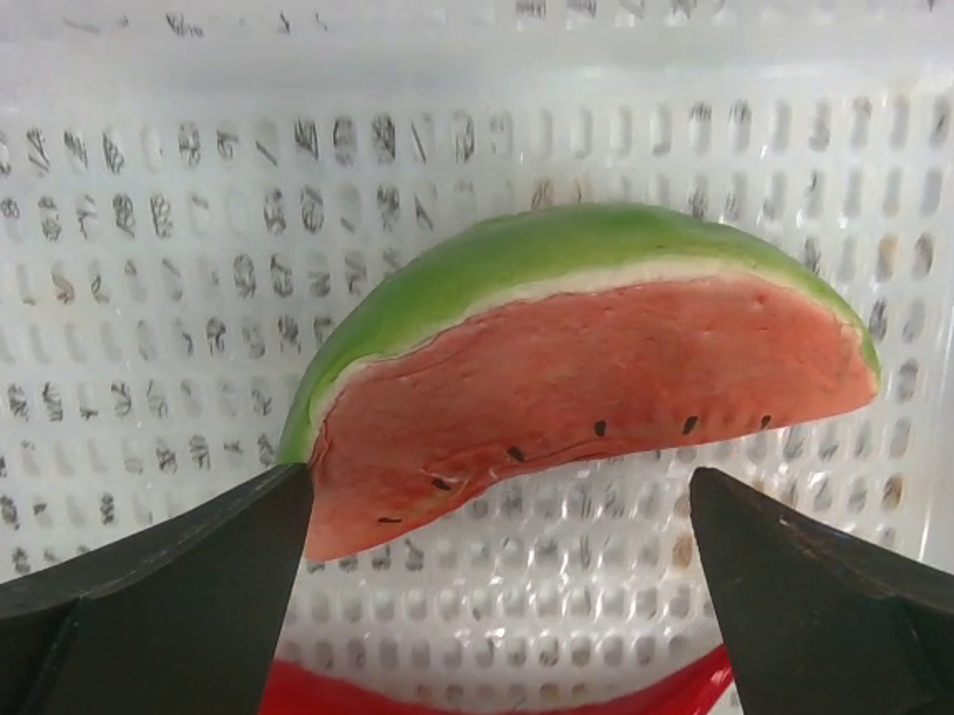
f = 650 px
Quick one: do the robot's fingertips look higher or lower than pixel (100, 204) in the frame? lower
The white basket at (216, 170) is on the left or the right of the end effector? left
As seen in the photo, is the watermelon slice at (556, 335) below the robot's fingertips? no
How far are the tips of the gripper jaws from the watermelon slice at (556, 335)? 4.1 cm
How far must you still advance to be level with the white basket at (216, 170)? 6.6 cm
